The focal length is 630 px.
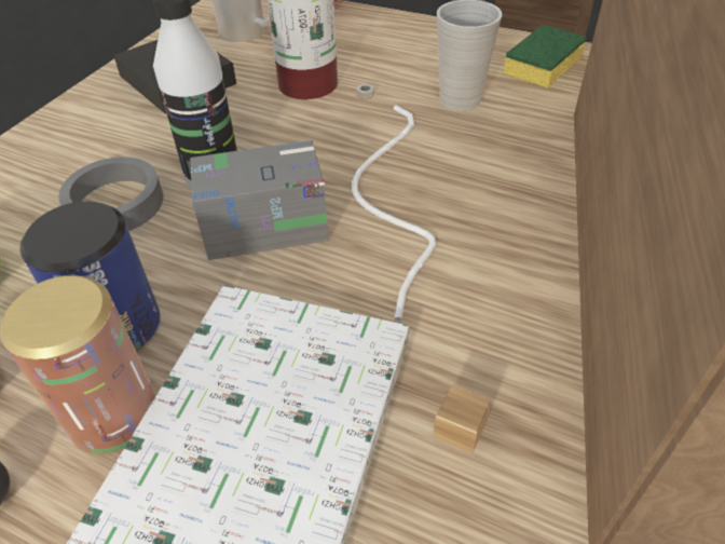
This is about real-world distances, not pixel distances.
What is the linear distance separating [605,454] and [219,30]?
75.7 centimetres

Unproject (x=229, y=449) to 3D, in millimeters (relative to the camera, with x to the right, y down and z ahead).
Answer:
(-90, 120, 422)

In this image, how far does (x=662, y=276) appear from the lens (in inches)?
12.74

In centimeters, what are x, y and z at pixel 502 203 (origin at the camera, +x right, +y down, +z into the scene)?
(13.8, -6.8, 62.5)

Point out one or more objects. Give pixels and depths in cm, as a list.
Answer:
- bottle (191,86): 55.7 cm
- can (79,361): 36.9 cm

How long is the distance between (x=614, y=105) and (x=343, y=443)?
0.337m

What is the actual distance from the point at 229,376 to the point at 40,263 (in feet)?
0.500

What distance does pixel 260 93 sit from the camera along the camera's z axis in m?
0.782

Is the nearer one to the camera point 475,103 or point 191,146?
point 191,146

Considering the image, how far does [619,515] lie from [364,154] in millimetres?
449

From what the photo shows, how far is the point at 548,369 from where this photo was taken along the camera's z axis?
19.19 inches

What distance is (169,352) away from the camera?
50.5 centimetres

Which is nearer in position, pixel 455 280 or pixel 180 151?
pixel 455 280

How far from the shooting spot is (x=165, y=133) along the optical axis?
72.5 cm

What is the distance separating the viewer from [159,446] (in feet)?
1.393

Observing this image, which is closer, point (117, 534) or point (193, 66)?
point (117, 534)

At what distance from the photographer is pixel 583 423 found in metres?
0.455

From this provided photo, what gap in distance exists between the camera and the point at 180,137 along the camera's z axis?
59.9cm
